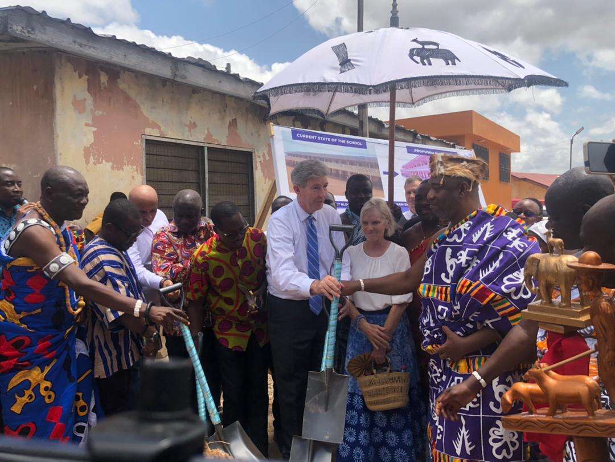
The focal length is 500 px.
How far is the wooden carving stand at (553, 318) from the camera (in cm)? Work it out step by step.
Edges: (521, 315), (591, 319)
Actual size ≈ 17.5 cm
Apparent size = √((591 − 521)² + (319 − 315)²) = 70 px
Depth = focal length × actual size ÷ apparent size = 500 × 17.5 ÷ 70 = 125.0 cm
